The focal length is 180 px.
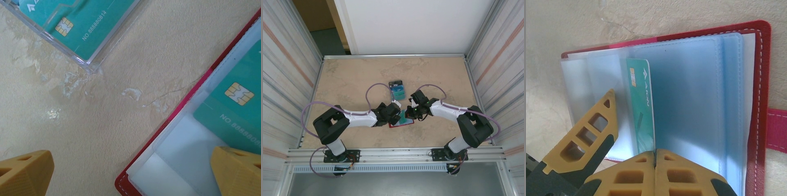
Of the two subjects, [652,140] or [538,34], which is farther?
[538,34]

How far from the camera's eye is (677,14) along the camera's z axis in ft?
0.319

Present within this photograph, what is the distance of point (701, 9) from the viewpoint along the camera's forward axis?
9.0cm

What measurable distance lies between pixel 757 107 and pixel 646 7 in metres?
0.085

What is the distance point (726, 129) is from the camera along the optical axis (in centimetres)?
9.8

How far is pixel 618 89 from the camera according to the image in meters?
0.129

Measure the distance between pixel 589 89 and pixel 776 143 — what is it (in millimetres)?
138

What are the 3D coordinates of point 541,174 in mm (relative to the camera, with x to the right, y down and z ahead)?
(-58, 39, 88)

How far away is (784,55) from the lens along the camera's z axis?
0.077 metres

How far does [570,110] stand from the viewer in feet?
0.602

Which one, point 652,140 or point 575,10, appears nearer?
point 652,140

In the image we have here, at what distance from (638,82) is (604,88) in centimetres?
5.3

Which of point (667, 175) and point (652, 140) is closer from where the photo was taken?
point (667, 175)

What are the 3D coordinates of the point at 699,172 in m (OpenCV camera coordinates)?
(0.017, 0.029, 0.069)

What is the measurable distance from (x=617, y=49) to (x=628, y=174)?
0.272ft

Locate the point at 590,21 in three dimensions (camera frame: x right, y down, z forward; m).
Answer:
(-0.051, -0.059, 0.135)

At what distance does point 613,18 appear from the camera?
0.401 feet

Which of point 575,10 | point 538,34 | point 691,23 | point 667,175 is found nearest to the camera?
point 667,175

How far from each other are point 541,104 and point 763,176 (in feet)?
0.811

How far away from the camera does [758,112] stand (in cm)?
8.8

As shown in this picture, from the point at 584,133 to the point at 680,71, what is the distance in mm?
70

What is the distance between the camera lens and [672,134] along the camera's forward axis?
115mm

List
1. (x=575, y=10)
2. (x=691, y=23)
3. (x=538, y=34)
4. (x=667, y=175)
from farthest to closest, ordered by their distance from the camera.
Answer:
(x=538, y=34), (x=575, y=10), (x=691, y=23), (x=667, y=175)
